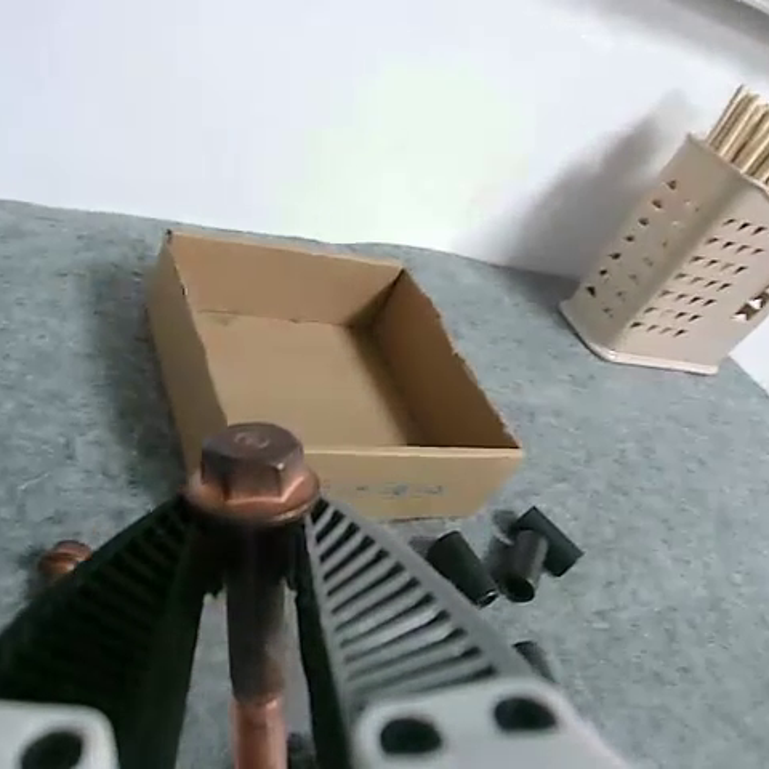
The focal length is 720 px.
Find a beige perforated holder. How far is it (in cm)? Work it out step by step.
Location: (712, 239)
Edge pixels: (628, 362), (760, 185)
Size in the image = √((760 − 628)² + (362 − 185)²) = 221 px
Actual size ≈ 15.4 cm
Distance = focal length × actual size / size in the image = 720 × 15.4 / 221 = 50.2 cm
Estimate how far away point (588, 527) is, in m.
0.408
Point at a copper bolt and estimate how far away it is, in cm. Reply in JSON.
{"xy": [252, 465], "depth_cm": 11.3}
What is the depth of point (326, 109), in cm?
45.7
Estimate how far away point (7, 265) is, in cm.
38.9
